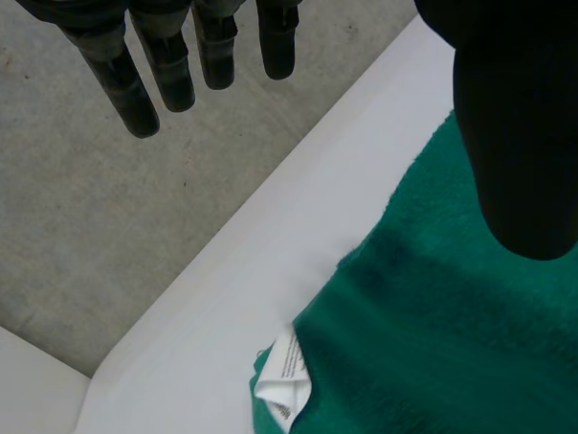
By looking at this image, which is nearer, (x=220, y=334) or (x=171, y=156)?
(x=220, y=334)

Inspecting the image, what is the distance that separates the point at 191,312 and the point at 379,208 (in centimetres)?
28.6

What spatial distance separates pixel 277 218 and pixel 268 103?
0.924ft

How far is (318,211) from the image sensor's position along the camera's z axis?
1.343 feet

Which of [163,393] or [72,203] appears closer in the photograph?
[163,393]

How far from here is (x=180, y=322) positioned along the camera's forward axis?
1.601ft

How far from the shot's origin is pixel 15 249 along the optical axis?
58.6 cm

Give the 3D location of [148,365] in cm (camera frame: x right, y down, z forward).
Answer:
(-17.4, 18.5, 46.5)

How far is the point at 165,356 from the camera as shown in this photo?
444mm

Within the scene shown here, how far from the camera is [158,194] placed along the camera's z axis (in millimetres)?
641

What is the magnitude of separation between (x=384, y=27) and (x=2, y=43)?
2.087 ft

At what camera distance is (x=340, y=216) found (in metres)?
0.36

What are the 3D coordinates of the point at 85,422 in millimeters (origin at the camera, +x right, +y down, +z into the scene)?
(-273, 275, 500)

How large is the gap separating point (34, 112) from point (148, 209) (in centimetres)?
22.0

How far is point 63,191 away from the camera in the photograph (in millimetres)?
594

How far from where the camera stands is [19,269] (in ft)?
1.95

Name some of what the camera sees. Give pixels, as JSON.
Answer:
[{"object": "white label", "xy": [286, 376]}]

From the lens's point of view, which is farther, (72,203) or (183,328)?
(72,203)
